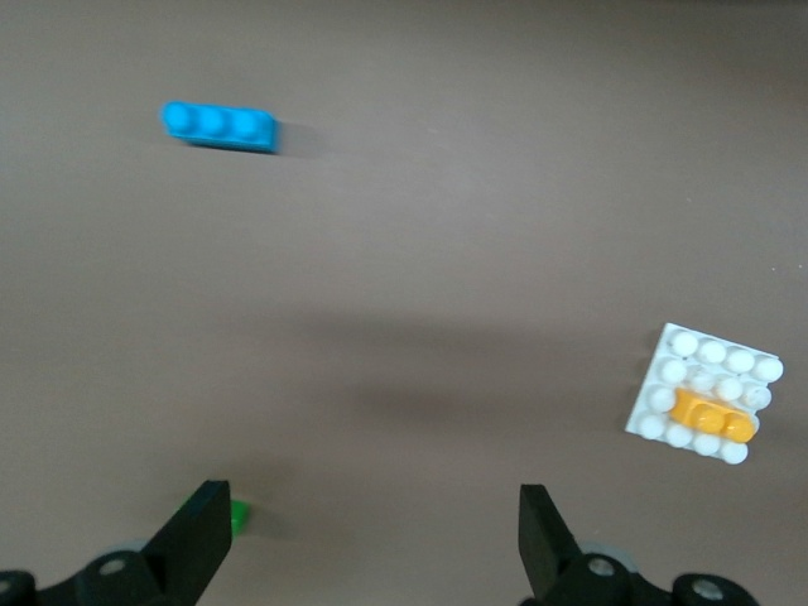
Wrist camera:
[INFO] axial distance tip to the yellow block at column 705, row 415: 0.317 meters
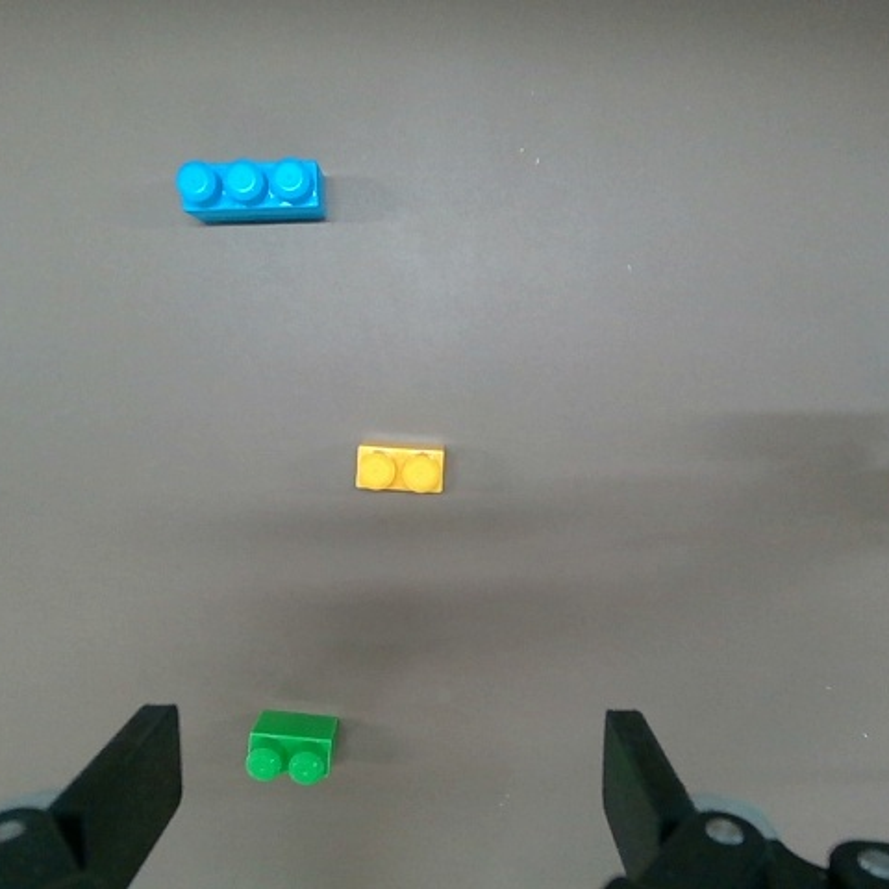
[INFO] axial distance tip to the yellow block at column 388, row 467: 0.355 meters
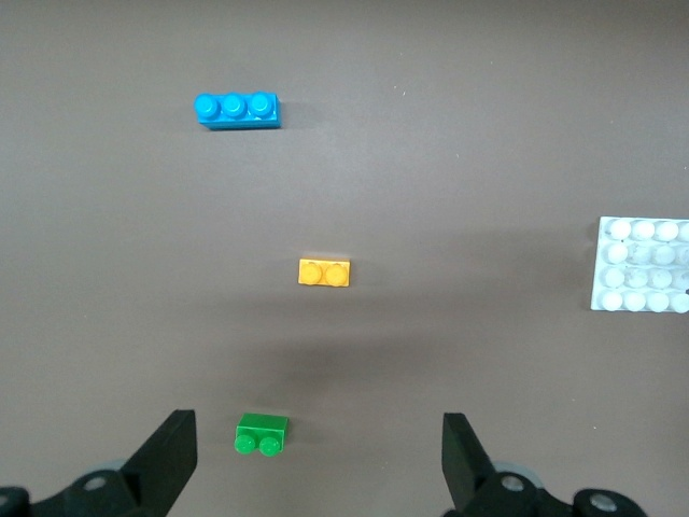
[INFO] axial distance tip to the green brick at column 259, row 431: 0.369 meters
